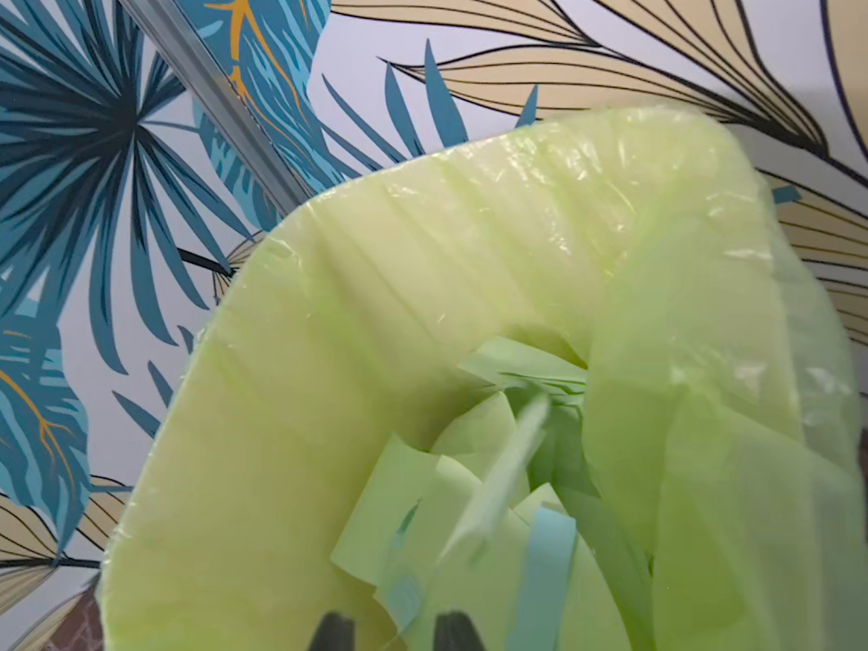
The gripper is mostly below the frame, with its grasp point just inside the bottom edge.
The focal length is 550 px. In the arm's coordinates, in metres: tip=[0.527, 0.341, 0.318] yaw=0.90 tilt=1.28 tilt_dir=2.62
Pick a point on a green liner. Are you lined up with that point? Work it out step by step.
Green liner: at (748, 438)
Spot straight below the gripper: (394, 639)
Error right in the picture ≈ 0.069 m
Error up in the picture ≈ 0.035 m
Picture right, in the arm's axes = (cos(yaw), sin(yaw)) = (cos(0.90), sin(0.90)) = (0.622, 0.783)
Picture up, in the arm's axes = (-sin(yaw), cos(yaw)) = (-0.783, 0.622)
Move = error right · picture right + error up · picture up = 0.069 · (0.622, 0.783) + 0.035 · (-0.783, 0.622) = (0.016, 0.076) m
Goal = tip + move = (0.527, 0.341) + (0.016, 0.076) = (0.543, 0.417) m
Length of the move = √(0.016² + 0.076²) = 0.078 m
Lined up (within 0.02 m)? 0.078 ≥ 0.02, so no
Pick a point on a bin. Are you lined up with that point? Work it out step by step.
Bin: at (214, 489)
Spot straight below the gripper: (394, 639)
Error right in the picture ≈ -0.109 m
Error up in the picture ≈ 0.082 m
Picture right, in the arm's axes = (cos(yaw), sin(yaw)) = (cos(0.90), sin(0.90)) = (0.622, 0.783)
Picture up, in the arm's axes = (-sin(yaw), cos(yaw)) = (-0.783, 0.622)
Move = error right · picture right + error up · picture up = -0.109 · (0.622, 0.783) + 0.082 · (-0.783, 0.622) = (-0.132, -0.034) m
Goal = tip + move = (0.527, 0.341) + (-0.132, -0.034) = (0.395, 0.307) m
Length of the move = √((-0.132)² + (-0.034)²) = 0.136 m
Lined up (within 0.02 m)? 0.136 ≥ 0.02, so no
